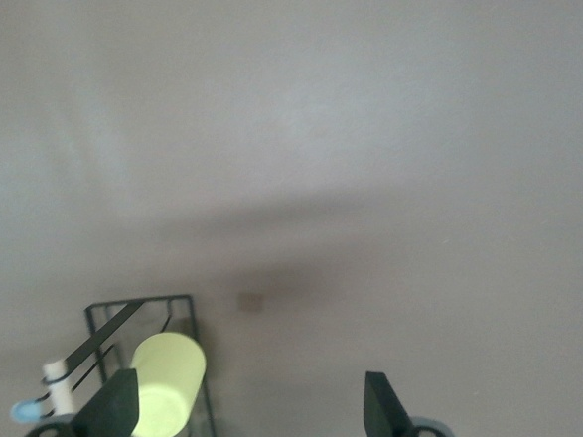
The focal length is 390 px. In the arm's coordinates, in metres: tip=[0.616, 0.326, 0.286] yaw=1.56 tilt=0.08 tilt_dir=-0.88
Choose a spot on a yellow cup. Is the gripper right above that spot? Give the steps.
Yellow cup: at (169, 362)
Where the gripper would land: (284, 249)
Error right in the image ≈ -0.105 m
Error up in the image ≈ -0.086 m
Image right, in the arm's axes = (cos(yaw), sin(yaw)) = (cos(1.56), sin(1.56)) = (0.011, 1.000)
Image up, in the arm's axes = (-sin(yaw), cos(yaw)) = (-1.000, 0.011)
Move = error right × image right + error up × image up = -0.105 × (0.011, 1.000) + (-0.086) × (-1.000, 0.011) = (0.085, -0.106) m
New position = tip + move = (0.616, 0.326) + (0.085, -0.106) = (0.701, 0.220) m
Length of the move = √(0.085² + (-0.106)²) = 0.136 m
Lined up (within 0.02 m)? 0.136 ≥ 0.02, so no
